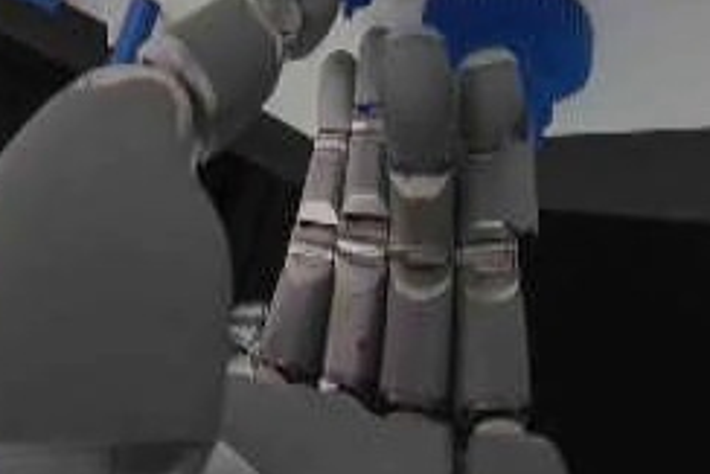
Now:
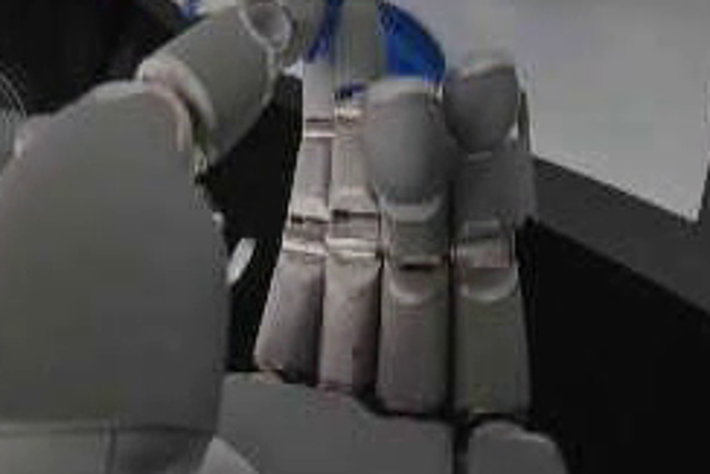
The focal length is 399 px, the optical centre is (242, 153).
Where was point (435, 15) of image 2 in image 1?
out of view
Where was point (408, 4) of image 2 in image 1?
out of view
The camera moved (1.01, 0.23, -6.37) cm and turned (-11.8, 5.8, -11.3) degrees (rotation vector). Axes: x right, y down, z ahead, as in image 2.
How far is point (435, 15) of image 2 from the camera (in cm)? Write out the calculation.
Match in image 1: out of view, so can't triangulate
Estimated depth ≈ 15.8 cm
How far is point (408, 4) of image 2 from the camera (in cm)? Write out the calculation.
Match in image 1: out of view, so can't triangulate
Estimated depth ≈ 16.3 cm
